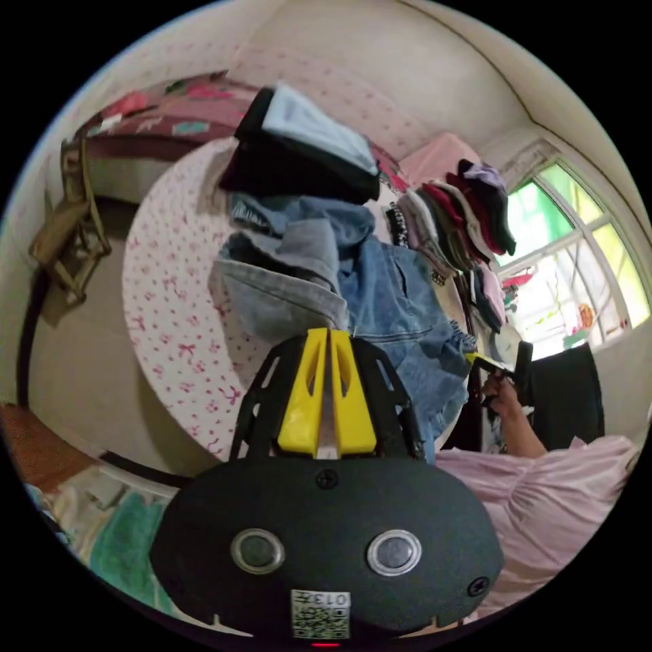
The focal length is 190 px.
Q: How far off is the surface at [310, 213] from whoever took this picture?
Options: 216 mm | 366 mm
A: 366 mm
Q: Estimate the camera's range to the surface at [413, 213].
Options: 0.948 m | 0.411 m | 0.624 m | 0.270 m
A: 0.624 m
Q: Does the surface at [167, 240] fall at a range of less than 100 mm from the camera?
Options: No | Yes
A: No
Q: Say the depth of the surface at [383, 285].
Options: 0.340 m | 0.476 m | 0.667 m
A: 0.476 m
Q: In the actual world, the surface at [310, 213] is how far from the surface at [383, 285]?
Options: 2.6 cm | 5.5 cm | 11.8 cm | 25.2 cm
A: 25.2 cm
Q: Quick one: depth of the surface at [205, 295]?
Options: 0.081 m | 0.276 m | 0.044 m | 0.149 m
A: 0.276 m
